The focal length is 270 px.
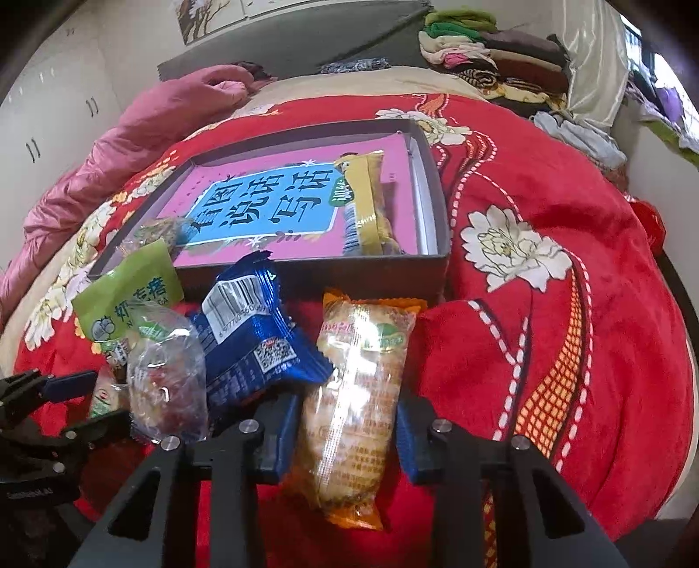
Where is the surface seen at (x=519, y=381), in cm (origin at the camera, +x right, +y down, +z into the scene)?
(8.0, 3.5, 10.2)

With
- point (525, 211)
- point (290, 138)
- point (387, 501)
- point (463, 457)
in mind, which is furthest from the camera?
point (290, 138)

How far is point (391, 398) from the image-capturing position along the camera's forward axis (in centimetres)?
9.3

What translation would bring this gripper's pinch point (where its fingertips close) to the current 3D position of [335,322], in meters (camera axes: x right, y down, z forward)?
(-0.005, -0.030, -0.023)

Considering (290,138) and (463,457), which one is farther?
(290,138)

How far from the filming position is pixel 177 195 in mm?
267

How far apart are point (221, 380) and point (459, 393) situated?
3.85 inches

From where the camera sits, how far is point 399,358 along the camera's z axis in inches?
3.86

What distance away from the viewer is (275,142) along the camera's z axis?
277mm

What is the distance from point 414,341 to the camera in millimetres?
114

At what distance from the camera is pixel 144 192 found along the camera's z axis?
11.12 inches

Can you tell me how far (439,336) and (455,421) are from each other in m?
0.04

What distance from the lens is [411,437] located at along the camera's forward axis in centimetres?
7.4

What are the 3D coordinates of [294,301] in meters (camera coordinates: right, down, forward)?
(-0.028, -0.002, 0.141)

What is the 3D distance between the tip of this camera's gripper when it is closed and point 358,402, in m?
0.04

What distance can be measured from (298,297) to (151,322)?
76mm

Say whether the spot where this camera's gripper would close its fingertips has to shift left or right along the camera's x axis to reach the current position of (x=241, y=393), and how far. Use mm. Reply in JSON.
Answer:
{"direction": "left", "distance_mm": 42}

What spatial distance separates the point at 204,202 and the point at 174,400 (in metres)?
0.23

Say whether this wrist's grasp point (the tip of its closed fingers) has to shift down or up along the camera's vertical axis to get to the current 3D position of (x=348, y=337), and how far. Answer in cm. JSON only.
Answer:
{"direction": "up", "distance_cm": 2.4}

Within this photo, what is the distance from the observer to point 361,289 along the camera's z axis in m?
0.13

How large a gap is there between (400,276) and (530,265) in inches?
3.61

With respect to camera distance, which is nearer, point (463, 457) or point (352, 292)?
point (463, 457)

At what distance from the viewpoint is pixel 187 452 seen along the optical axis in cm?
6.2

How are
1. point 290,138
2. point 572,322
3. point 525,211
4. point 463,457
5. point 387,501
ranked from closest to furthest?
point 463,457
point 387,501
point 572,322
point 525,211
point 290,138

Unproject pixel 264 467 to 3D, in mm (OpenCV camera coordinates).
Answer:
(-23, 45, 62)
